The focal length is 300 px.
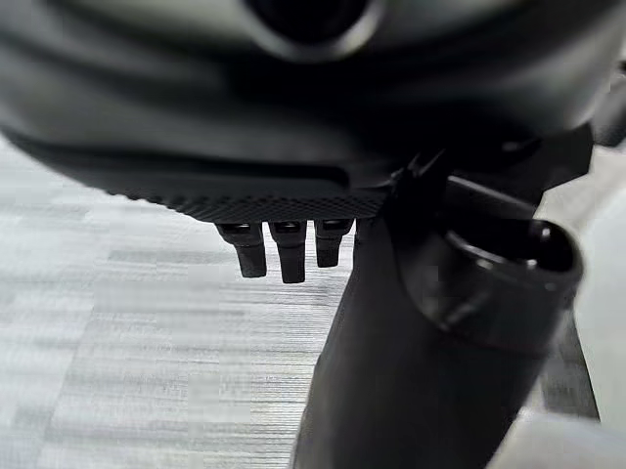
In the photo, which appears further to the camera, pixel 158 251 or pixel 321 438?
pixel 158 251

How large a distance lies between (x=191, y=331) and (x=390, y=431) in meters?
0.620

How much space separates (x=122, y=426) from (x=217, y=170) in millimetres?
684

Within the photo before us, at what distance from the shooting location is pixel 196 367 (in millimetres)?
577

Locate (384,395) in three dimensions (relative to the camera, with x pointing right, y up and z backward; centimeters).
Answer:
(1.4, -3.6, -7.1)

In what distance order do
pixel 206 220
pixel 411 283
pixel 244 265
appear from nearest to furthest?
pixel 411 283, pixel 206 220, pixel 244 265

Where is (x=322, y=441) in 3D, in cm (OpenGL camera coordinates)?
(-0.1, -5.7, -8.7)

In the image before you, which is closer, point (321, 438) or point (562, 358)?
point (321, 438)

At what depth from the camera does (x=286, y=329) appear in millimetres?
599

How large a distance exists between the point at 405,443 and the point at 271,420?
55.7cm

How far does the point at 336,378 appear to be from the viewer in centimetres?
8.2

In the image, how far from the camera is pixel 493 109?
0.183ft

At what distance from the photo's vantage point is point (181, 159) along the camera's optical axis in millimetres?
62

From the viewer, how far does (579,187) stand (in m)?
0.634

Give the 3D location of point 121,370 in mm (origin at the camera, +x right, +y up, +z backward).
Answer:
(-399, -243, -576)

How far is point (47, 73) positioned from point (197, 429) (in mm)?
638

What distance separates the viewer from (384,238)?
69mm

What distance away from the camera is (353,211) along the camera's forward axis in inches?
3.41

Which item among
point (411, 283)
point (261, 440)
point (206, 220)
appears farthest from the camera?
point (261, 440)

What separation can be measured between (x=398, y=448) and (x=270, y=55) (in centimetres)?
8.5

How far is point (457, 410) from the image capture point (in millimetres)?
64

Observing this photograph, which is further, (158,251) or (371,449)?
(158,251)

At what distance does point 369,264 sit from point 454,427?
4.0cm
